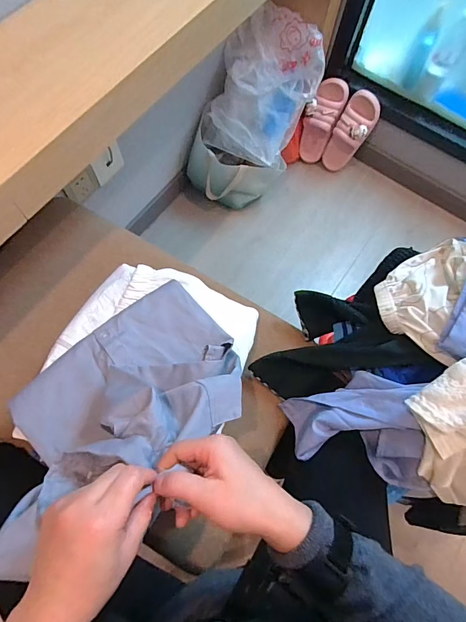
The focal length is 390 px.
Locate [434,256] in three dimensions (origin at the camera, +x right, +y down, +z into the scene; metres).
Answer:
(0.304, -0.082, 0.587)

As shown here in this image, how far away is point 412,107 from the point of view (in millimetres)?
1119

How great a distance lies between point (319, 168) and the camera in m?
1.268

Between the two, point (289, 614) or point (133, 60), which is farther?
point (133, 60)

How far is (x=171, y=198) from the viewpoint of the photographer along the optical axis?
1.226 metres

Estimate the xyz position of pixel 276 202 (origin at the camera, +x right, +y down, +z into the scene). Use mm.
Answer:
(138, -342, 1230)

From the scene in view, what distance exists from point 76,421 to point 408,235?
1104 millimetres

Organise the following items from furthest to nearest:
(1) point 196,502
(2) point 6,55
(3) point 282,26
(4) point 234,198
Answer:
(4) point 234,198
(3) point 282,26
(2) point 6,55
(1) point 196,502

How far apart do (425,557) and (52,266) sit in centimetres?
104.0

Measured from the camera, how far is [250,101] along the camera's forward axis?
987 mm

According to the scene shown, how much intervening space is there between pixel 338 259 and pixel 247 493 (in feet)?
3.173

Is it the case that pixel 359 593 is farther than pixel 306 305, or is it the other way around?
pixel 306 305

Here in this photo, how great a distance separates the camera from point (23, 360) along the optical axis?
63.7 cm

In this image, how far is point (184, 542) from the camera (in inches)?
22.20

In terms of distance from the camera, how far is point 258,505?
31.1cm

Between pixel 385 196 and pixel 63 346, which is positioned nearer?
pixel 63 346

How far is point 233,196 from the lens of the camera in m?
1.183

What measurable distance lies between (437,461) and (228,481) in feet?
1.046

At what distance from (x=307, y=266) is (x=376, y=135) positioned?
0.469 metres

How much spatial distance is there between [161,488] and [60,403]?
25.4 centimetres

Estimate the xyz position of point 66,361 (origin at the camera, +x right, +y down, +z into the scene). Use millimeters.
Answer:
(-227, 69, 532)

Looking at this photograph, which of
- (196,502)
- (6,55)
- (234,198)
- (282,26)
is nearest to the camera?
(196,502)

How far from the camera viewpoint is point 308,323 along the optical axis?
65.7 cm
